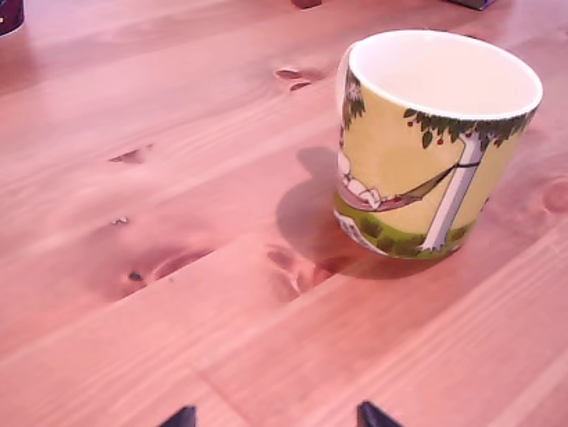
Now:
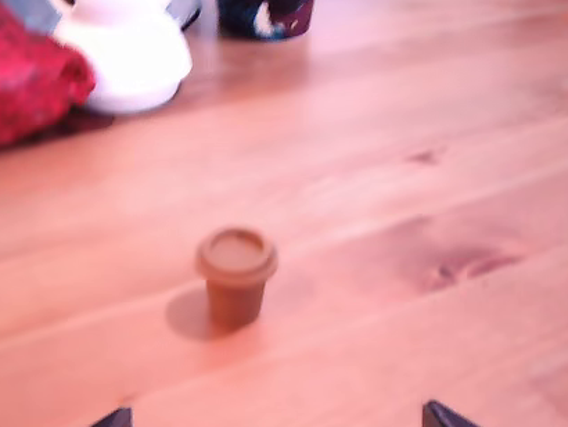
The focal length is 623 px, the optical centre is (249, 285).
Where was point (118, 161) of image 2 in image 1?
out of view
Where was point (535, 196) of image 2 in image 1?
[230, 184]
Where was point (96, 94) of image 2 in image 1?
out of view
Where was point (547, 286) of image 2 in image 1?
[229, 275]
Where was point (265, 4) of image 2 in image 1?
out of view
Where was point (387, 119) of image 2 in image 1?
[97, 118]
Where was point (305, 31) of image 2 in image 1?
[18, 25]
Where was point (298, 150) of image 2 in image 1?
out of view
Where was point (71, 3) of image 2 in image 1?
out of view
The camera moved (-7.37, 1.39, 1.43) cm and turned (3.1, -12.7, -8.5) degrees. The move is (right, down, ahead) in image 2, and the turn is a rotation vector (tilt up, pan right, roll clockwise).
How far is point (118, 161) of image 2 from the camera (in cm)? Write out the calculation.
In image 1: out of view, so can't triangulate
Depth by eye ≈ 33.0 cm
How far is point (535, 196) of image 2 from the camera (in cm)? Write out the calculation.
In image 1: (230, 184)
Lens distortion: small
Corrected for the turn = (230, 184) rotated by (-3.1, 12.7, 8.5) degrees = (382, 225)
Parallax in x = 382 − 535 = -153 px
Pixels from centre = 382 − 249 = 133 px
Depth = (focal length × move right − pixels from centre × move ahead) / parallax = (623 × (-7.37) − 133 × 1.43) / (-153) = (-4591.51 − 190.19) / (-153) = -4781.7 / (-153) = 31.3 cm
